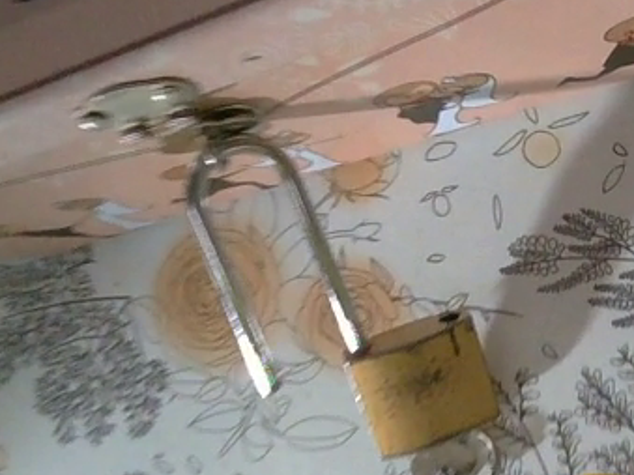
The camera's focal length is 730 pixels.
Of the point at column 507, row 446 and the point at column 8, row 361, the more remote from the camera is the point at column 8, row 361.
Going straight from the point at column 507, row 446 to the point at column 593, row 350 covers 0.031 meters.
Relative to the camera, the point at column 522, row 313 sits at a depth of 0.171 meters.
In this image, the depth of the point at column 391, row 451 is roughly 0.163 meters.
